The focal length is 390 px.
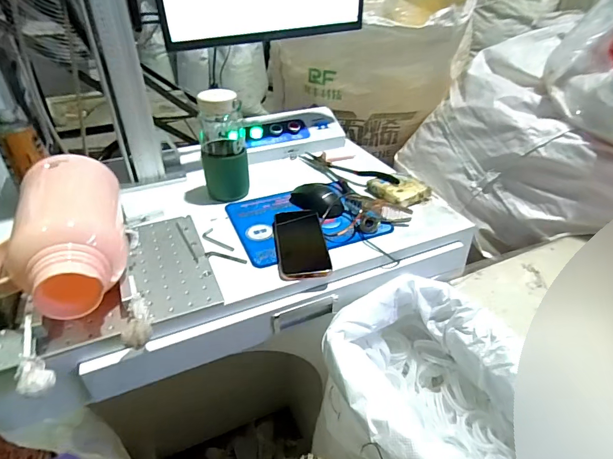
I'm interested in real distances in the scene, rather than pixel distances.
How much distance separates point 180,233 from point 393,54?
0.741m

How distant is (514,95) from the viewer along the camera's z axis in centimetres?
88.4

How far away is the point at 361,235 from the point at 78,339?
1.404 ft

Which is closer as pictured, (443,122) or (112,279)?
(112,279)

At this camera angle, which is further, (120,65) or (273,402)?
(273,402)

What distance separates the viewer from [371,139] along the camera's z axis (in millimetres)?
1191

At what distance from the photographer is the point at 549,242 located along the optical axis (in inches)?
33.12

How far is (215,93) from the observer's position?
678 mm

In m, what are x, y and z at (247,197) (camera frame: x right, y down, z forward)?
(-0.116, -0.063, 0.780)

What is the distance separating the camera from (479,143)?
0.906 meters

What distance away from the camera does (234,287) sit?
1.831 feet

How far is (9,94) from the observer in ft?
4.962

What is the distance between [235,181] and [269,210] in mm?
85

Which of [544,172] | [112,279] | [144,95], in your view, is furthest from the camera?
[544,172]

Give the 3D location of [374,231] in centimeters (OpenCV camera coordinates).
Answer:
(11.4, 0.4, 66.4)

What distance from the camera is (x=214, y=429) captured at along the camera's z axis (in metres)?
0.990

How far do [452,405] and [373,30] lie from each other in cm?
87.0

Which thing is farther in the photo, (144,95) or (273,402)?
(273,402)

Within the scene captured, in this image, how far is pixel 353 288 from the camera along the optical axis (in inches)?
24.32

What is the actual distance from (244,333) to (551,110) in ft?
2.533

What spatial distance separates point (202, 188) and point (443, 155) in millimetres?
573

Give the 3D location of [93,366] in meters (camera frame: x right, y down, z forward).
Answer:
(-0.265, 0.170, 0.489)

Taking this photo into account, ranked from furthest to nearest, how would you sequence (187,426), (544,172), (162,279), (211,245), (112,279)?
(187,426), (544,172), (211,245), (162,279), (112,279)
